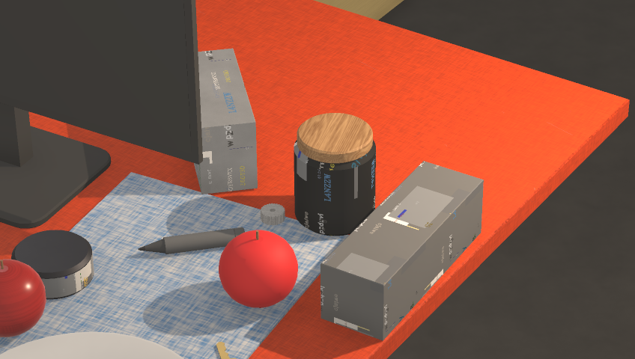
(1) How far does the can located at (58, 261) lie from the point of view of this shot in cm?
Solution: 209 centimetres
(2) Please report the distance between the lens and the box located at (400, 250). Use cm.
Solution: 204 centimetres
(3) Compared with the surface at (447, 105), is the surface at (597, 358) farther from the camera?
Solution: Yes
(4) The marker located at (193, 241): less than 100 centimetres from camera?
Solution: No
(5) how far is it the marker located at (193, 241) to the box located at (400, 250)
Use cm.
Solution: 24 centimetres
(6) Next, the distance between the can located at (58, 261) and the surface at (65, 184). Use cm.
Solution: 19 centimetres
